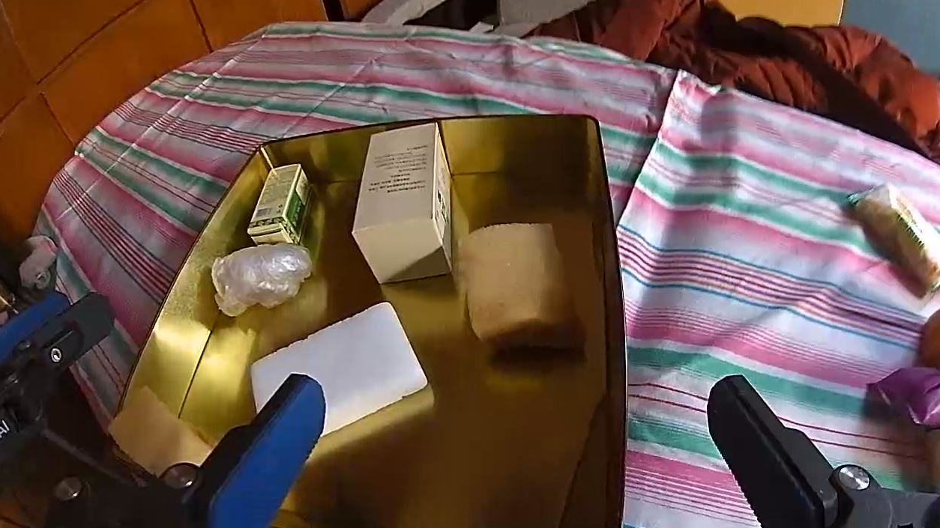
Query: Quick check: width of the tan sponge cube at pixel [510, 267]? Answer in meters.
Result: 0.053 m
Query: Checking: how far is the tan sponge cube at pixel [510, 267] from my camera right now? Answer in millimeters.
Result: 247 mm
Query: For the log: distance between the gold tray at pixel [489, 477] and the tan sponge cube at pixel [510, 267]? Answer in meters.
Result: 0.111 m
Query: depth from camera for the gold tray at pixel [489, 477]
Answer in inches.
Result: 8.3 in
